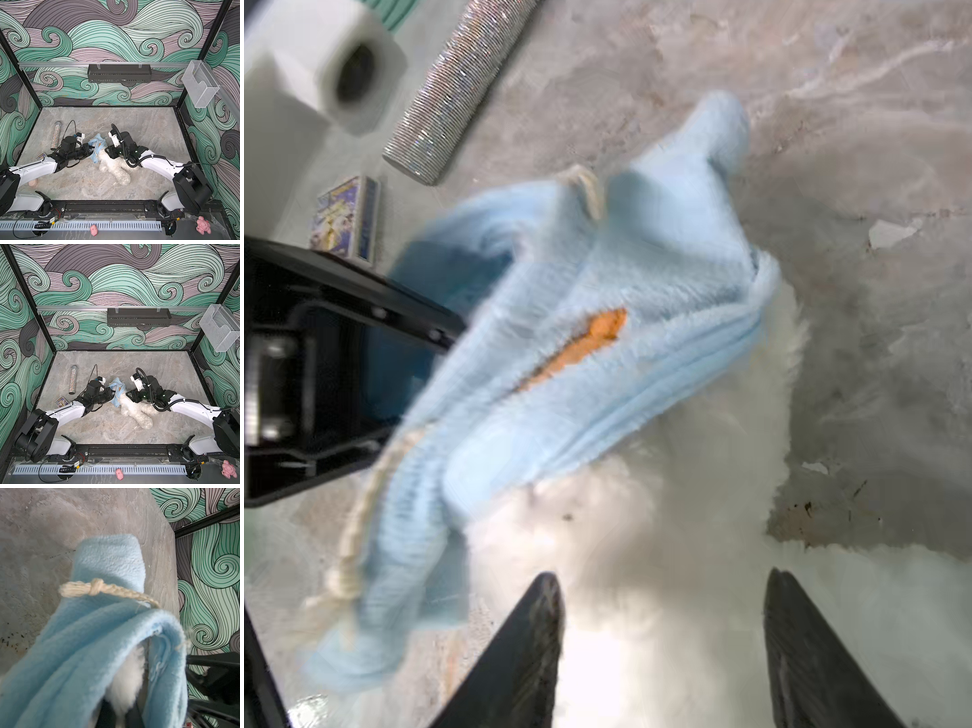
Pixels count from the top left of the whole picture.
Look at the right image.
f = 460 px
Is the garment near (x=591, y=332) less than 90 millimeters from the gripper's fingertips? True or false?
True.
